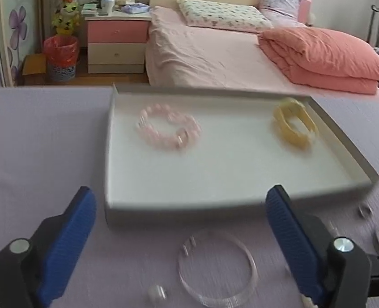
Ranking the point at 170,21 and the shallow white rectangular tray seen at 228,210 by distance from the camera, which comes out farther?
The point at 170,21.
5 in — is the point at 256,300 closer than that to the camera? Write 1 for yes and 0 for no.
0
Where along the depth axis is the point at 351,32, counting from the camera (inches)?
101.0 in.
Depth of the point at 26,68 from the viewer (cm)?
144.1 cm.
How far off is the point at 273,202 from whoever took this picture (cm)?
10.6 cm.
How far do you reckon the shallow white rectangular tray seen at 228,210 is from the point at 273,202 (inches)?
5.7 in.
